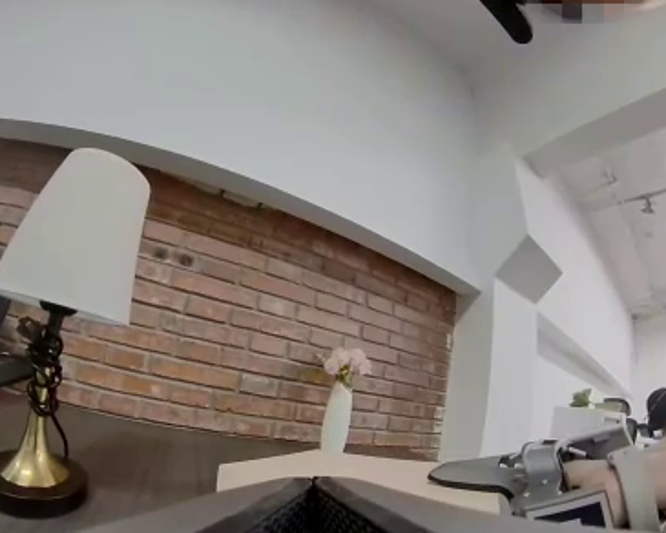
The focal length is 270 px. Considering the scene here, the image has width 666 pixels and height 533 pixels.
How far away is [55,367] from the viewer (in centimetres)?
20.4

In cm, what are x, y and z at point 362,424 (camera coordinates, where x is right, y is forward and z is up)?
(10.7, 82.0, -52.4)

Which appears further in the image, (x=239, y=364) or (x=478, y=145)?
(x=478, y=145)

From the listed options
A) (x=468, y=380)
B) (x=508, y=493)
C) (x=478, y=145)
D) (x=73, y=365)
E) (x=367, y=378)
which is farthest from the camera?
(x=478, y=145)

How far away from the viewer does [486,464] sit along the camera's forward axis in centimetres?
20.8

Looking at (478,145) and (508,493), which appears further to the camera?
(478,145)

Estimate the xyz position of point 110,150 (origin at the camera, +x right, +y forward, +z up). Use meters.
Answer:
(-0.606, 0.644, 0.362)

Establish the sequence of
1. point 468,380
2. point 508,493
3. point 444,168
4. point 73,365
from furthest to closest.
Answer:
point 444,168 > point 468,380 > point 73,365 > point 508,493

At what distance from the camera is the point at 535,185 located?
4.103ft

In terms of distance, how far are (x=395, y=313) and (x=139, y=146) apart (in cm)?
98.0

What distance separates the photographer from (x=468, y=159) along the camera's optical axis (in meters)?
1.405

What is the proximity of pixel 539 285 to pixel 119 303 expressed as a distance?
152.9 centimetres

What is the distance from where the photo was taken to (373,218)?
3.028 feet

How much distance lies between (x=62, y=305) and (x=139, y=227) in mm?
128

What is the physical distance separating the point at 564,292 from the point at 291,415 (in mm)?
1977

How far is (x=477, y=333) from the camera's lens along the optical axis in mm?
1058

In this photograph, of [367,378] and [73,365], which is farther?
[367,378]

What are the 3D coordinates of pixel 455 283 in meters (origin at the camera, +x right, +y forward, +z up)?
(0.507, 1.111, -0.058)

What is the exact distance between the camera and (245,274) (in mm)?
794

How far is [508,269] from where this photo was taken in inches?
43.06

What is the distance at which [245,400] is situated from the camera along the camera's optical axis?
2.206 feet

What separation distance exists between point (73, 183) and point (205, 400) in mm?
605

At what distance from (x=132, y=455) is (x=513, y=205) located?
149.6cm
